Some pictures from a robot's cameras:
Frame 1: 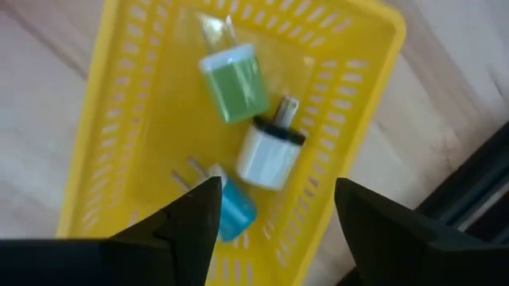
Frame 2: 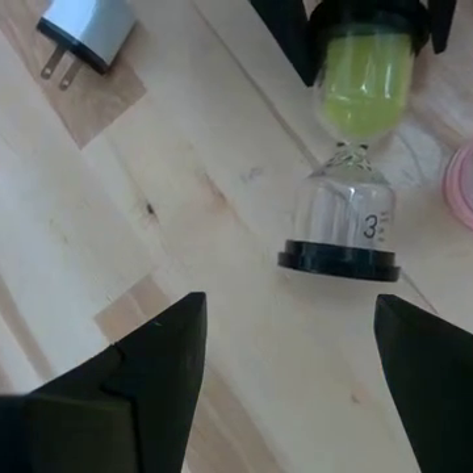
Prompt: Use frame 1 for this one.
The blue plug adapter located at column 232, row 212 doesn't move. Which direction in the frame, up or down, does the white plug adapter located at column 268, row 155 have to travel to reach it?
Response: down

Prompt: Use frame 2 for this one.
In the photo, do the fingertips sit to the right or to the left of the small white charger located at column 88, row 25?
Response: right

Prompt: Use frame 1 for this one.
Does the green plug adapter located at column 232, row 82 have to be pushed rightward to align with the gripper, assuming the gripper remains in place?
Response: yep

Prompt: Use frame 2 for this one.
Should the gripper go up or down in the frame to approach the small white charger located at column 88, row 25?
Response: up

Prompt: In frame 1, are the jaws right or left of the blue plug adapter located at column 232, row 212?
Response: right

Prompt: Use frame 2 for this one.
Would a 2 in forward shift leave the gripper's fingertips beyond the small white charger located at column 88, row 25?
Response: nope

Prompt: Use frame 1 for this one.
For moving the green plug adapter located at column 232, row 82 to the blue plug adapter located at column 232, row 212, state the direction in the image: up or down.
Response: down

